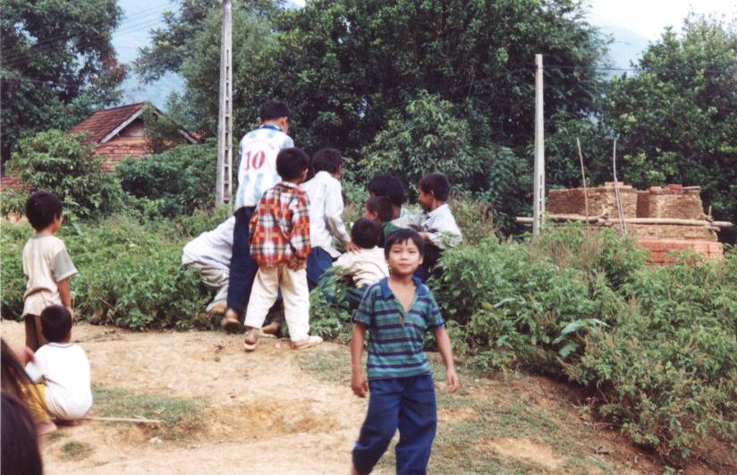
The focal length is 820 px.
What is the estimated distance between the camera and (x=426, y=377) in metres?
4.00

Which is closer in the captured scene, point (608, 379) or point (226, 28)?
point (608, 379)

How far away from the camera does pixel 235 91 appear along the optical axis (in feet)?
78.7

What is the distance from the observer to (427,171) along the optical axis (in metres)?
20.7

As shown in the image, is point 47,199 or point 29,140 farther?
point 29,140

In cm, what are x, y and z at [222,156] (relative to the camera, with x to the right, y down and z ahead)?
(-308, -170, 1728)

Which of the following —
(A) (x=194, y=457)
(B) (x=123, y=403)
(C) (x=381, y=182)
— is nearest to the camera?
(A) (x=194, y=457)

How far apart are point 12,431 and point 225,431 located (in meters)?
4.39

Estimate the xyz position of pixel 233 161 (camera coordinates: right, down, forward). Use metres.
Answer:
(-3.77, -2.13, 22.98)

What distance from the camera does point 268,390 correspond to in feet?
19.2

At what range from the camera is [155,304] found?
773cm

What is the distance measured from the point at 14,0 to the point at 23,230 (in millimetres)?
18737

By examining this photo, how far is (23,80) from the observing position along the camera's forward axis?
28938 millimetres

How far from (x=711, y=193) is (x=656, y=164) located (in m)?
1.78

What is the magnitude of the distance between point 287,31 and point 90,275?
55.5ft

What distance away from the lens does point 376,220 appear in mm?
7258

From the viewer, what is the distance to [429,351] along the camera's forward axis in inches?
280

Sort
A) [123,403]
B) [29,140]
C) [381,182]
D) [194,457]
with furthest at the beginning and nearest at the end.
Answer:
[29,140] → [381,182] → [123,403] → [194,457]

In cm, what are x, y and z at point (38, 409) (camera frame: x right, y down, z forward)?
(-190, 99, 472)

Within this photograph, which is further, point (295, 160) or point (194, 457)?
point (295, 160)

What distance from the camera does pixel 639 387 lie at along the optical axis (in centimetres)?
609

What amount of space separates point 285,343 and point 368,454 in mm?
2951

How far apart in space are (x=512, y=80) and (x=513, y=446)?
18919 millimetres
